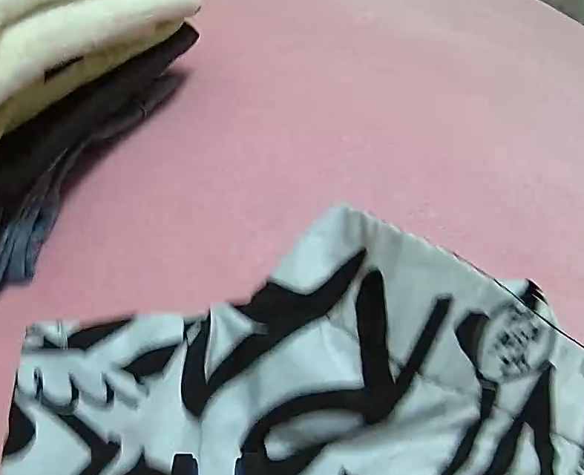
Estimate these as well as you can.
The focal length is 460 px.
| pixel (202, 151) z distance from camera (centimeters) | 27 |
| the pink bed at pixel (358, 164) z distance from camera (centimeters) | 28 |
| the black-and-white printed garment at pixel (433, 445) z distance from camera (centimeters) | 14 |
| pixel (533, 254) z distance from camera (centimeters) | 27 |
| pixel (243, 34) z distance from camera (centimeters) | 40 |
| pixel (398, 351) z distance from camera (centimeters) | 15 |
